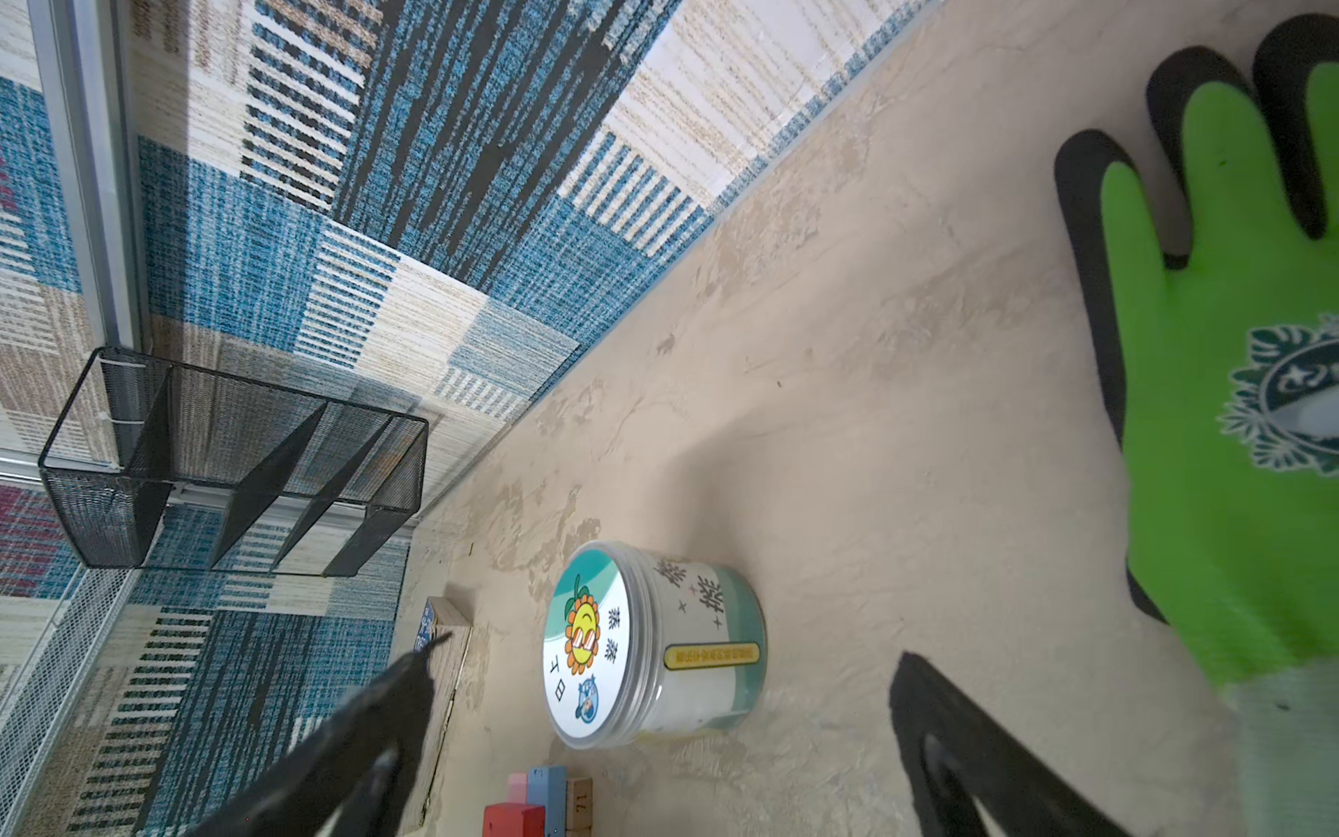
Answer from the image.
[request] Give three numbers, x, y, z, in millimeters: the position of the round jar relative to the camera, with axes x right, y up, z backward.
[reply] (-4, -85, -202)
